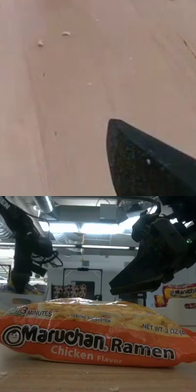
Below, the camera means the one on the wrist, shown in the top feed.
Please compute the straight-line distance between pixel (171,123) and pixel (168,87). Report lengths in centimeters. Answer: approximately 2.7 centimeters
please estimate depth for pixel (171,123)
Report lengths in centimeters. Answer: approximately 20.3 centimeters
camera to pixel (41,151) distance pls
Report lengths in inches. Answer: approximately 7.3 inches
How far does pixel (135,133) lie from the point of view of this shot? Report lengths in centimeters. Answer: approximately 9.9 centimeters
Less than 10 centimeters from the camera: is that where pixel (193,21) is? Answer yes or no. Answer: no
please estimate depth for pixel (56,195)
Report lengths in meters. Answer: approximately 0.170 meters
